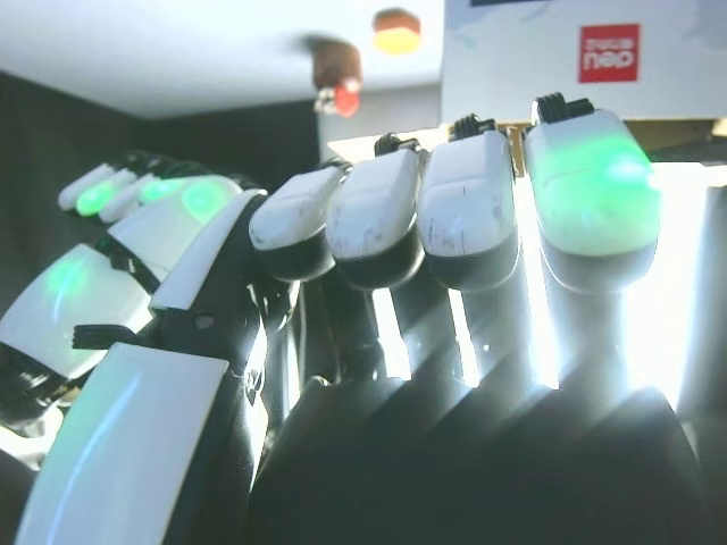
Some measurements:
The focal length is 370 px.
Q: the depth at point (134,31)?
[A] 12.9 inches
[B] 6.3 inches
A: A
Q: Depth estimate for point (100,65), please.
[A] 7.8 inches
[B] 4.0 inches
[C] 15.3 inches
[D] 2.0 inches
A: C
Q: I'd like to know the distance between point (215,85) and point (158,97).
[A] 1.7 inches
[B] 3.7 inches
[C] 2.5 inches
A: B
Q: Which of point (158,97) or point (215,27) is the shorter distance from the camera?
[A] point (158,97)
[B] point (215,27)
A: B
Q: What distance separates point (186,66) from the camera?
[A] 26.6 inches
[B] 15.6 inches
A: B
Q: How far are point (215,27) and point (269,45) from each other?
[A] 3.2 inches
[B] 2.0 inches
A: B
